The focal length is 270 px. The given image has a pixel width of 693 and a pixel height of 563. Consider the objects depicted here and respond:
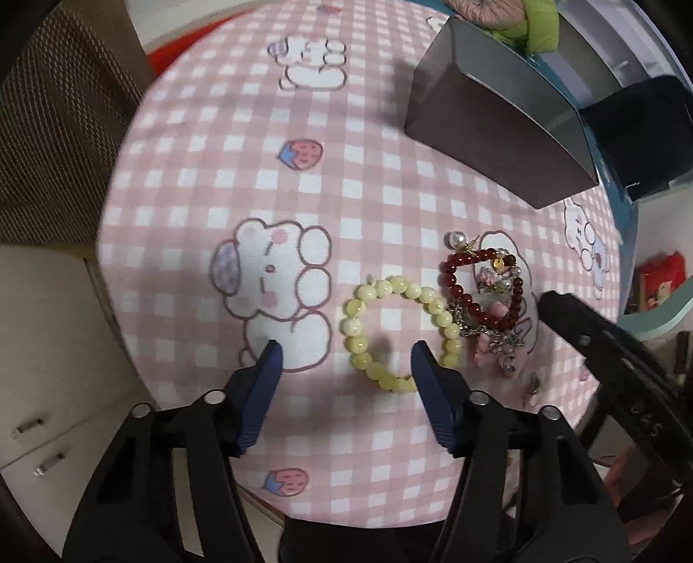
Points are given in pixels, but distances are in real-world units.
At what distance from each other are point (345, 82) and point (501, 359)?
0.22 meters

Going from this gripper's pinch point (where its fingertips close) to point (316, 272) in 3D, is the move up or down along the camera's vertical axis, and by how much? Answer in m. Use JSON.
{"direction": "up", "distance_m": 0.038}

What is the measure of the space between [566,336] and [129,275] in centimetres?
23.6

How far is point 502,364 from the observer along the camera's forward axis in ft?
0.51

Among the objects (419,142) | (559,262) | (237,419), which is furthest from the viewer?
(559,262)

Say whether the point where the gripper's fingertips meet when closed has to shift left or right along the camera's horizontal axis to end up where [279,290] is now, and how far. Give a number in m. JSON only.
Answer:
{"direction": "left", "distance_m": 0.033}

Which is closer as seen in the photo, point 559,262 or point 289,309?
point 289,309

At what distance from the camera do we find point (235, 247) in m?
0.13

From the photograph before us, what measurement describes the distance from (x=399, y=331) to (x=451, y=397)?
0.222ft

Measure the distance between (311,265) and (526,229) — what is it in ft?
0.56

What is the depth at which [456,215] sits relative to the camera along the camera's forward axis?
15.9 centimetres

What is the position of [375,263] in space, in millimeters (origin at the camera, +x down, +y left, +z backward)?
(-8, -15, -142)

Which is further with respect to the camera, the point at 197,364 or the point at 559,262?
the point at 559,262

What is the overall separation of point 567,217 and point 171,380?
0.35 m

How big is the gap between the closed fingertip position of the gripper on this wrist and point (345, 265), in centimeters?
4.2

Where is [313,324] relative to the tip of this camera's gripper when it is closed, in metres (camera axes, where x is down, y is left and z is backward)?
(-0.012, 0.017, -0.001)

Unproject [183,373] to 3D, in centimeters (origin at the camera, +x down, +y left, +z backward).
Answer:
(4.9, 8.5, -11.2)

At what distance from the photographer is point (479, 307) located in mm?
141

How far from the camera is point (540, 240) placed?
0.18 m

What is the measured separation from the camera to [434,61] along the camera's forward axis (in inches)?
4.70

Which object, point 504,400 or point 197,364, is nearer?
point 197,364

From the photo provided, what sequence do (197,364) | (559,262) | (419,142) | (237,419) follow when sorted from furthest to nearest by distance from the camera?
(559,262) → (419,142) → (197,364) → (237,419)

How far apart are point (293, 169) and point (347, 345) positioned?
10.0cm

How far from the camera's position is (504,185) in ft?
0.56

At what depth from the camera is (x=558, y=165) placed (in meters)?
0.12

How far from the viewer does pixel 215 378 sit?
117 millimetres

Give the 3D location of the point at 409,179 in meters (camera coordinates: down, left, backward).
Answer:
(-0.062, -0.039, -0.154)
